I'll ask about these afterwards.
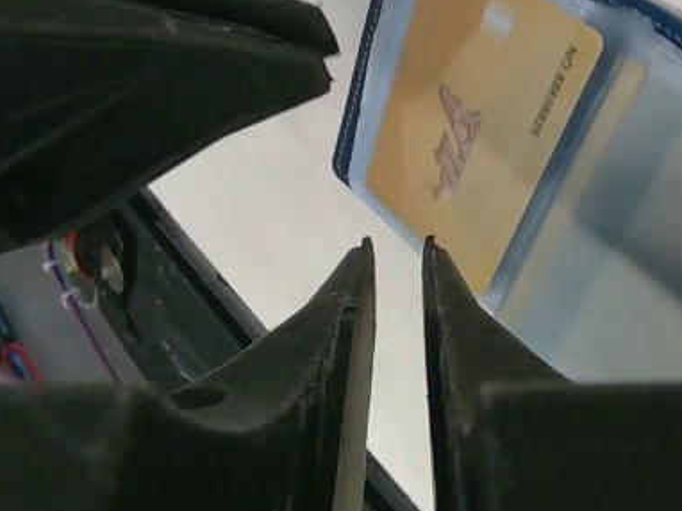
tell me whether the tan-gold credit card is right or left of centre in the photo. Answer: right
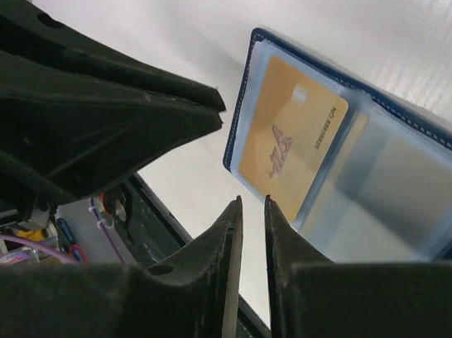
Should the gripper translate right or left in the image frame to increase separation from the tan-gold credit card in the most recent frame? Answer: left
